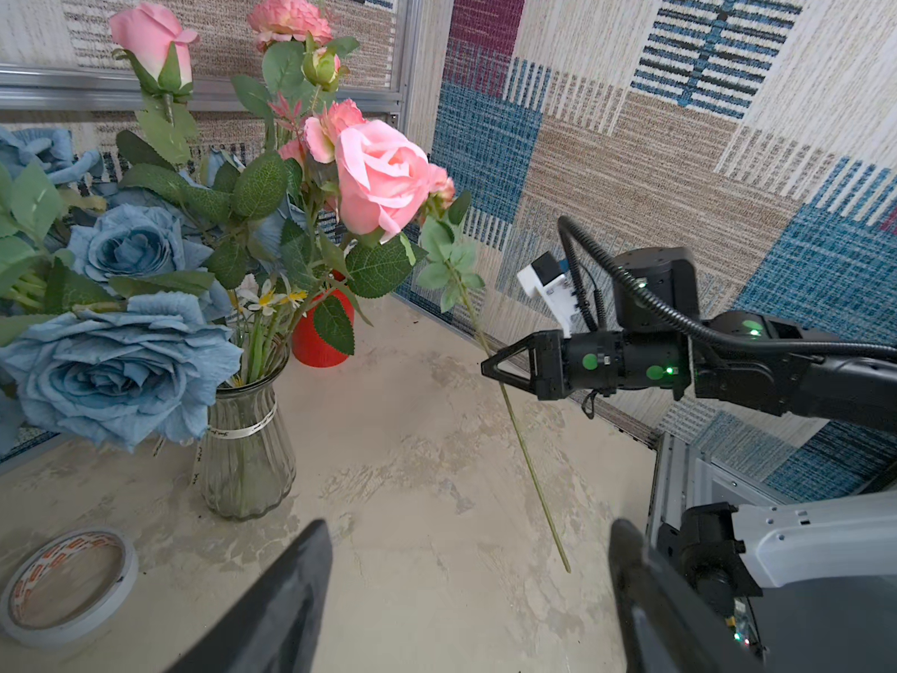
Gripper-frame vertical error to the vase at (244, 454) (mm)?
It's 208 mm down.

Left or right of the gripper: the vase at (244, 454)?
left

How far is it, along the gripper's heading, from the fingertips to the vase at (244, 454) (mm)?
Looks like 239 mm.

